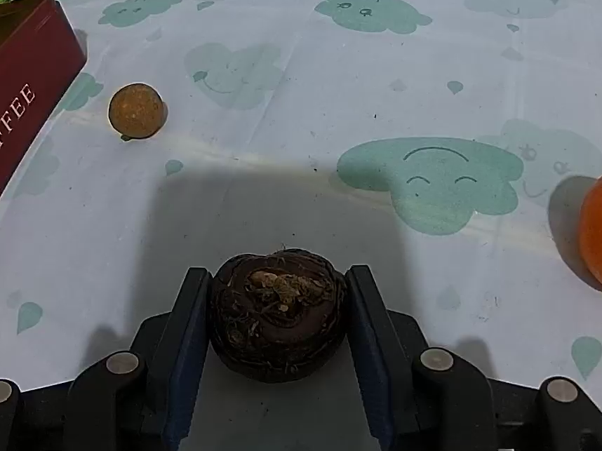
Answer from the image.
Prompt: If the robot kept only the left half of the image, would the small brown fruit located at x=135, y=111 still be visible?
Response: yes

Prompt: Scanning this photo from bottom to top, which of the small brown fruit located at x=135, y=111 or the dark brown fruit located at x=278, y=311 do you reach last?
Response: the small brown fruit

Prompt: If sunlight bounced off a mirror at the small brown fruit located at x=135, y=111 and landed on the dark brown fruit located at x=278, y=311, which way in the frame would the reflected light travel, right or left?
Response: right

